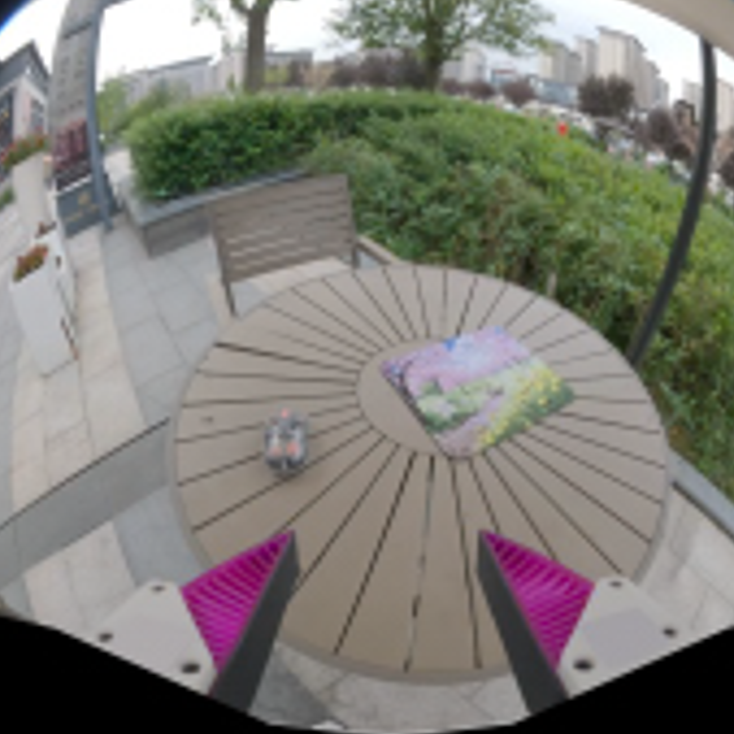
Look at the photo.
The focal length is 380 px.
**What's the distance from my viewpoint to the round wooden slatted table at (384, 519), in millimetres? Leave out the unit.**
425

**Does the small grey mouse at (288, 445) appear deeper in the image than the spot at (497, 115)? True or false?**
false

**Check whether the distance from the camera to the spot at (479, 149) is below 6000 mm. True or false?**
true

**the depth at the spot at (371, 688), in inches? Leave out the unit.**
32.0

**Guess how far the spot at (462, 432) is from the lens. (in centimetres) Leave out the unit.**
52.3

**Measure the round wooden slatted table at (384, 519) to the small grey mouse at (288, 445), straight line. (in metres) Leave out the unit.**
0.151

